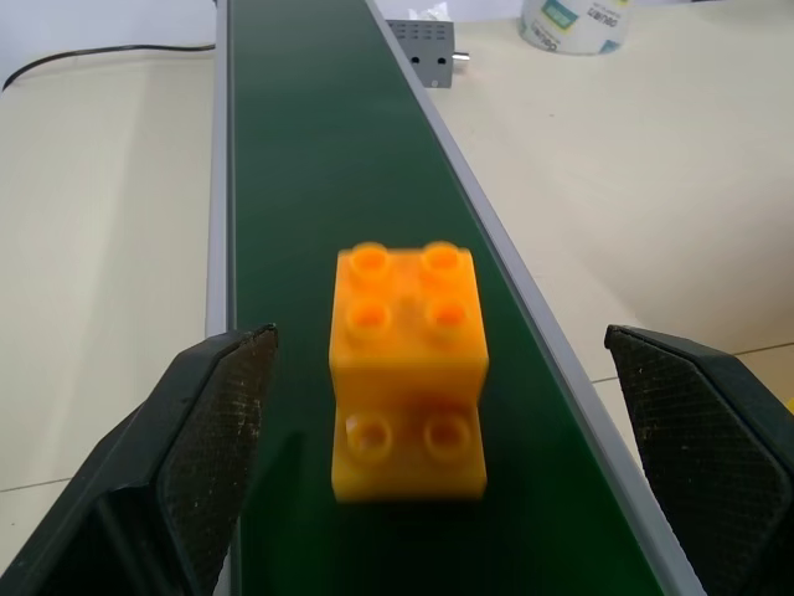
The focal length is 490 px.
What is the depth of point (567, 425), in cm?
11.1
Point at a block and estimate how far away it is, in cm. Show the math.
Pixel: (410, 350)
Edge pixels: (406, 250), (410, 497)
Apparent size = sqrt((410 - 406)**2 + (497 - 250)**2) = 247 px
Physical size ~ 4.8 cm
Distance = focal length * physical size / apparent size = 490 * 4.8 / 247 = 9.5 cm
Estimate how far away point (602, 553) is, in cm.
9.3
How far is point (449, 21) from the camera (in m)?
0.376
